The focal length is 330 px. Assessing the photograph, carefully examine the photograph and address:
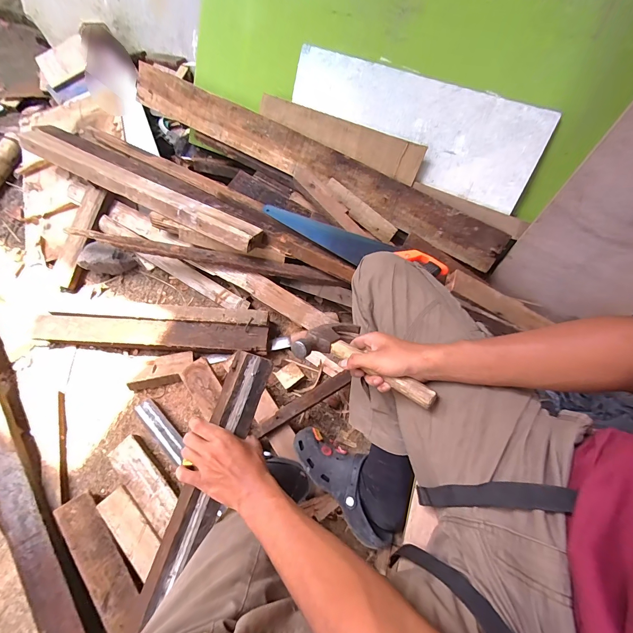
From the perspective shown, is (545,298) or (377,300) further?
(545,298)

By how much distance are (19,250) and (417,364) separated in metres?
1.097

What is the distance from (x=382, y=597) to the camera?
27.3 centimetres

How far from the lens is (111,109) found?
3.316 feet

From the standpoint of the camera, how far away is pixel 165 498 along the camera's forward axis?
0.657 metres

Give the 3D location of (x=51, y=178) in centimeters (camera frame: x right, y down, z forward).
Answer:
(-76.2, -39.8, 95.2)

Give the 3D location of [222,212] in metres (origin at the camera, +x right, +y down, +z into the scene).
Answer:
(-0.226, -0.250, 0.792)

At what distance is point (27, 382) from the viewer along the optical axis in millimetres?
786

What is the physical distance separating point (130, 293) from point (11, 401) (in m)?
0.350

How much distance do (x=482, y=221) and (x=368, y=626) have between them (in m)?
0.773

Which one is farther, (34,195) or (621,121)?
(34,195)

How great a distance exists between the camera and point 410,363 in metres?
0.446

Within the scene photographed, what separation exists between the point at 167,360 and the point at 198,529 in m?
0.415

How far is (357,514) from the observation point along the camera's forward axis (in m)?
0.606

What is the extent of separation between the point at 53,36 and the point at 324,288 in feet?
4.827

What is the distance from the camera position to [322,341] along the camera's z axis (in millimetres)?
532

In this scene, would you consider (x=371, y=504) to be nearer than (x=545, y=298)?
Yes

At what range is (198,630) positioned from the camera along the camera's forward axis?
0.958 ft

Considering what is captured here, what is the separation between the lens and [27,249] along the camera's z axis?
0.912m

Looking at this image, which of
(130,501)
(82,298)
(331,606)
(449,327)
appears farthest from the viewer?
(82,298)

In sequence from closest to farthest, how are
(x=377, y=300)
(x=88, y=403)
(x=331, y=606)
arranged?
(x=331, y=606), (x=377, y=300), (x=88, y=403)

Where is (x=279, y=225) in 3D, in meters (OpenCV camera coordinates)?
(-0.088, -0.214, 0.781)

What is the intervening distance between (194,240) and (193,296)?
15.0 centimetres
